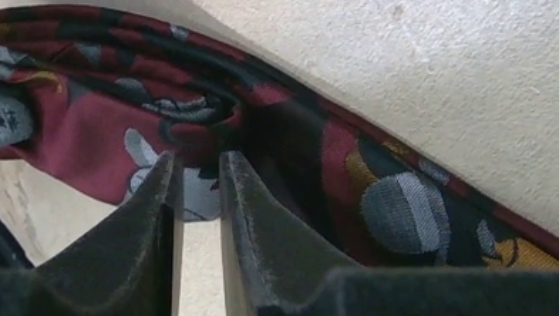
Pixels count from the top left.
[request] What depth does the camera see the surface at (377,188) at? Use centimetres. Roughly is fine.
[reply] Around 14 cm.
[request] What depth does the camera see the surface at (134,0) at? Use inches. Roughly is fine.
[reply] It's 7 in away.
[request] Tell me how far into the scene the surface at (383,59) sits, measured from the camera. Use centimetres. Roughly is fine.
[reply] Approximately 14 cm.
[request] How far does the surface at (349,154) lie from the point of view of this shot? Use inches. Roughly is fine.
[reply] It's 6 in away.
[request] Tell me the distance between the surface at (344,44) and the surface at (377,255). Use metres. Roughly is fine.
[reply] The distance is about 0.05 m.
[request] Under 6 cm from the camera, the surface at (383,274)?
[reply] yes
